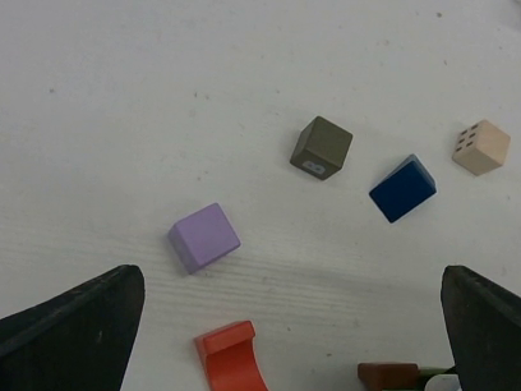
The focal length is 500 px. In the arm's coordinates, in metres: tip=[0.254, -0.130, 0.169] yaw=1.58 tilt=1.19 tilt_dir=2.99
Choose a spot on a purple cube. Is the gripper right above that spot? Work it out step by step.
Purple cube: at (202, 237)
Spot straight below the gripper: (194, 339)
Offset right in the image: about -0.003 m
Offset up in the image: about 0.055 m
Image right, in the arm's axes = (cos(yaw), sin(yaw)) = (cos(1.58), sin(1.58)) = (-0.009, 1.000)
Image up, in the arm's axes = (-sin(yaw), cos(yaw)) = (-1.000, -0.009)
Move = offset right * image right + offset up * image up = -0.003 * (-0.009, 1.000) + 0.055 * (-1.000, -0.009) = (-0.055, -0.003) m
Target = tip + move = (0.254, -0.130) + (-0.055, -0.003) = (0.199, -0.133) m
Distance to move = sqrt((-0.055)^2 + (-0.003)^2) = 0.055 m
Lined up (within 0.02 m)? 0.055 >= 0.02, so no
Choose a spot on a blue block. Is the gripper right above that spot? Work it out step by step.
Blue block: at (410, 185)
Spot straight below the gripper: (194, 339)
Offset right in the image: about 0.145 m
Offset up in the image: about 0.112 m
Image right, in the arm's axes = (cos(yaw), sin(yaw)) = (cos(1.58), sin(1.58)) = (-0.009, 1.000)
Image up, in the arm's axes = (-sin(yaw), cos(yaw)) = (-1.000, -0.009)
Move = offset right * image right + offset up * image up = 0.145 * (-0.009, 1.000) + 0.112 * (-1.000, -0.009) = (-0.113, 0.144) m
Target = tip + move = (0.254, -0.130) + (-0.113, 0.144) = (0.141, 0.014) m
Distance to move = sqrt((-0.113)^2 + 0.144^2) = 0.183 m
Lined up (within 0.02 m)? 0.183 >= 0.02, so no
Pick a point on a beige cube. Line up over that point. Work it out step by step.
Beige cube: at (480, 150)
Spot straight below the gripper: (194, 339)
Offset right in the image: about 0.204 m
Offset up in the image: about 0.147 m
Image right, in the arm's axes = (cos(yaw), sin(yaw)) = (cos(1.58), sin(1.58)) = (-0.009, 1.000)
Image up, in the arm's axes = (-sin(yaw), cos(yaw)) = (-1.000, -0.009)
Move = offset right * image right + offset up * image up = 0.204 * (-0.009, 1.000) + 0.147 * (-1.000, -0.009) = (-0.149, 0.203) m
Target = tip + move = (0.254, -0.130) + (-0.149, 0.203) = (0.105, 0.073) m
Distance to move = sqrt((-0.149)^2 + 0.203^2) = 0.252 m
Lined up to begin with (within 0.02 m)? 0.252 >= 0.02, so no
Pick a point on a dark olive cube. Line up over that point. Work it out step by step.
Dark olive cube: at (322, 147)
Spot straight below the gripper: (194, 339)
Offset right in the image: about 0.071 m
Offset up in the image: about 0.124 m
Image right, in the arm's axes = (cos(yaw), sin(yaw)) = (cos(1.58), sin(1.58)) = (-0.009, 1.000)
Image up, in the arm's axes = (-sin(yaw), cos(yaw)) = (-1.000, -0.009)
Move = offset right * image right + offset up * image up = 0.071 * (-0.009, 1.000) + 0.124 * (-1.000, -0.009) = (-0.125, 0.070) m
Target = tip + move = (0.254, -0.130) + (-0.125, 0.070) = (0.129, -0.060) m
Distance to move = sqrt((-0.125)^2 + 0.070^2) = 0.143 m
Lined up to begin with (within 0.02 m)? 0.143 >= 0.02, so no
